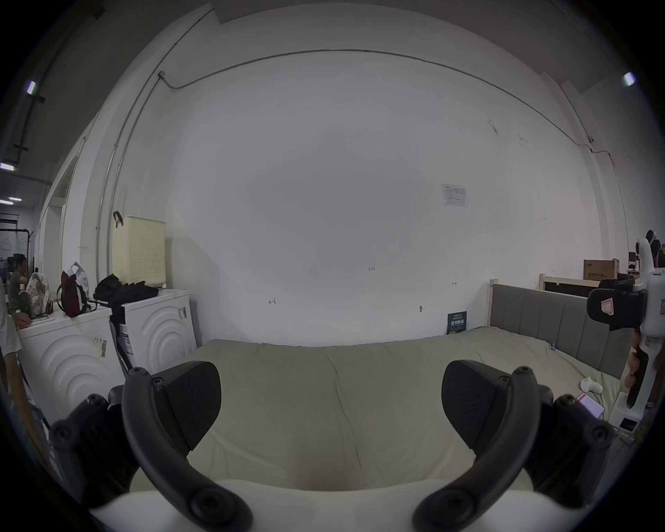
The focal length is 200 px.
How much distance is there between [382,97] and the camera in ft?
3.866

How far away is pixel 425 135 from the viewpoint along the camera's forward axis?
118.0 centimetres

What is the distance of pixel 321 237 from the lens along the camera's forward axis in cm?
121.1

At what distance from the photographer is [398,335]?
121.5 cm

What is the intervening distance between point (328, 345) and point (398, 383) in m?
0.606

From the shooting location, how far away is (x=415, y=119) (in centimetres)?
117.8

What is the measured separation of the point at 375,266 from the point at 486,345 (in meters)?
0.847

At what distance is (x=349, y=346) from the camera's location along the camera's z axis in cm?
110.3

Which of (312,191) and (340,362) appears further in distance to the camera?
(312,191)

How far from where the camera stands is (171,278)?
48.62 inches

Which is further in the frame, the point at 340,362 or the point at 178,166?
the point at 178,166

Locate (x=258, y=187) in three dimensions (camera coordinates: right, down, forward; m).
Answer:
(-0.505, -0.537, 1.205)

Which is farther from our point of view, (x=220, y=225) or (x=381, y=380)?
(x=220, y=225)

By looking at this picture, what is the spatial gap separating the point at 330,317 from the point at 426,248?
77.3 centimetres

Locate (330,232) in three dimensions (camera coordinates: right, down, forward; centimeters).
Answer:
(-1.1, -21.1, 121.1)

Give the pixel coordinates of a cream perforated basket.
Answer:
(138, 247)

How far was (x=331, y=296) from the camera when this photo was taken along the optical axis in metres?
1.215

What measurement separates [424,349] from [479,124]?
76.88 inches
